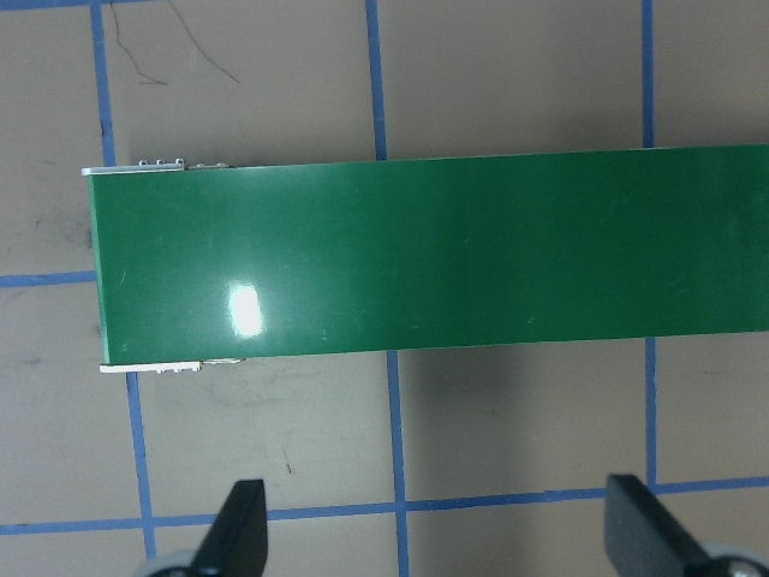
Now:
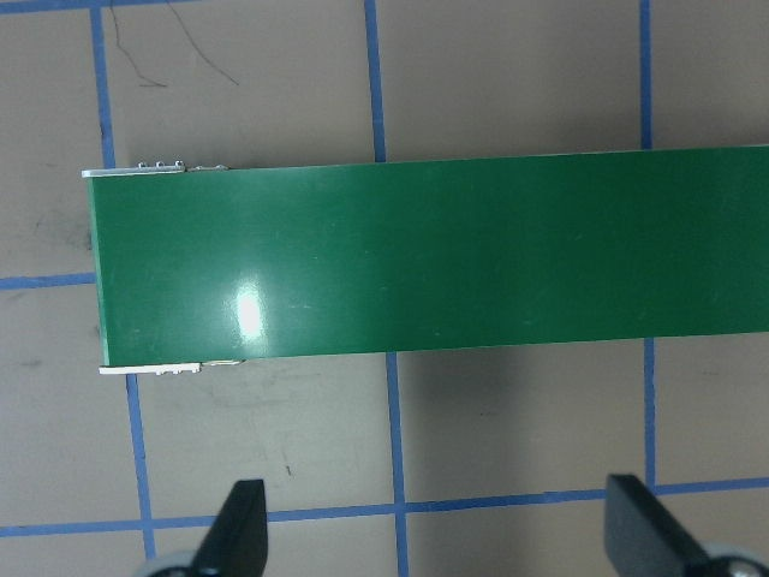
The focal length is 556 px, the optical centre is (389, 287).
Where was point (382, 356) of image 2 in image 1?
[383, 354]
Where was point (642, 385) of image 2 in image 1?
[643, 384]
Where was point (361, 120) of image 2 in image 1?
[362, 118]
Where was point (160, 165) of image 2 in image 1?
[160, 163]
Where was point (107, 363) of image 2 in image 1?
[107, 361]
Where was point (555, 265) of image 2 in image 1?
[557, 263]
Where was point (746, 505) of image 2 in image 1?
[747, 504]
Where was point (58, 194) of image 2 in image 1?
[58, 191]
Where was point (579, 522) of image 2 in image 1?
[580, 521]
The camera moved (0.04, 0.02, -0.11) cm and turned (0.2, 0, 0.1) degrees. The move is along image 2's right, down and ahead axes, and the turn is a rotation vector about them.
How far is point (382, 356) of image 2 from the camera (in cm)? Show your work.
Match in image 1: (383, 354)
Lens distortion: small
Corrected for the turn = (383, 354) rotated by (-0.2, 0, -0.1) degrees = (383, 356)
Disparity in x = 383 − 382 = 1 px, too small to triangulate
Depth ≈ 51.7 cm
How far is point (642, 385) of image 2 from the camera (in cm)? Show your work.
Match in image 1: (643, 384)
Lens distortion: small
Corrected for the turn = (643, 384) rotated by (-0.2, 0, -0.1) degrees = (643, 386)
Disparity in x = 643 − 642 = 1 px, too small to triangulate
Depth ≈ 52.2 cm
